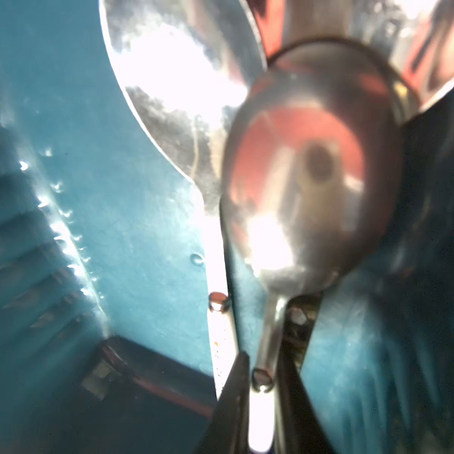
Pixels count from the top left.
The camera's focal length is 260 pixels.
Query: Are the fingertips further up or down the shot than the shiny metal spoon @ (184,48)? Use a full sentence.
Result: The fingertips are further down in the shot.
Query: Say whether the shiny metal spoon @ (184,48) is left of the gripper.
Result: yep
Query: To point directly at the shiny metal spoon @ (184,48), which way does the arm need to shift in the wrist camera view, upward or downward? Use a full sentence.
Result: In the camera picture, the vertical way to aim at the shiny metal spoon @ (184,48) is up.
